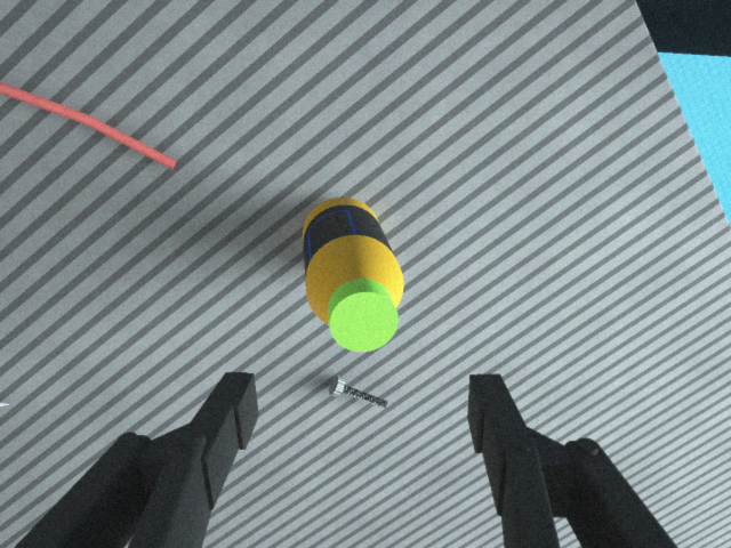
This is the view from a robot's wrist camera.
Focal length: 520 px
[INFO] front-most of the bottle at (351, 274), the point at (433, 187): the bottle at (351, 274)
[INFO] nearer item, the point at (674, 367) vs the point at (384, 258): the point at (384, 258)
[INFO] the bolt at (340, 386) z-depth: 353 mm
[INFO] the point at (685, 514) observed depth: 485 mm
[INFO] farther from lens, the point at (684, 328) or the point at (430, 182): the point at (684, 328)
[INFO] lens-to-point at (651, 466) distance: 449 mm
